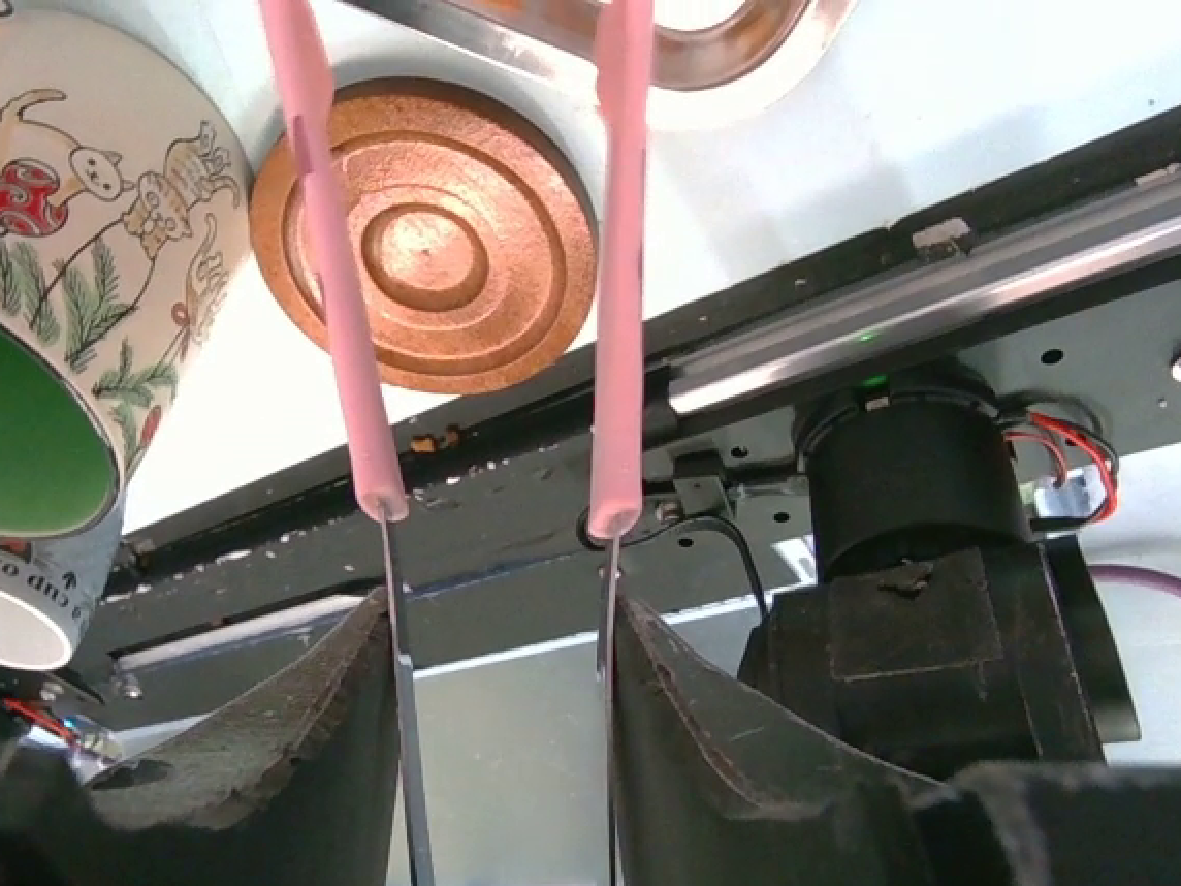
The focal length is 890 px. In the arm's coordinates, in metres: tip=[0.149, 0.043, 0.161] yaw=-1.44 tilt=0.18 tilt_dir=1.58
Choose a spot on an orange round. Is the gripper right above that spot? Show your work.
Orange round: at (469, 217)
Where the gripper would land: (600, 142)
Error right in the image ≈ -0.037 m
Error up in the image ≈ -0.021 m
Image right, in the arm's axes = (cos(yaw), sin(yaw)) = (cos(-1.44), sin(-1.44)) = (0.130, -0.991)
Image up, in the arm's axes = (-sin(yaw), cos(yaw)) = (0.991, 0.130)
Move = error right · image right + error up · image up = -0.037 · (0.130, -0.991) + (-0.021) · (0.991, 0.130) = (-0.026, 0.034) m
New position = tip + move = (0.149, 0.043) + (-0.026, 0.034) = (0.123, 0.077) m
Length of the move = √((-0.026)² + 0.034²) = 0.043 m
Lined up (within 0.02 m)? 0.043 ≥ 0.02, so no
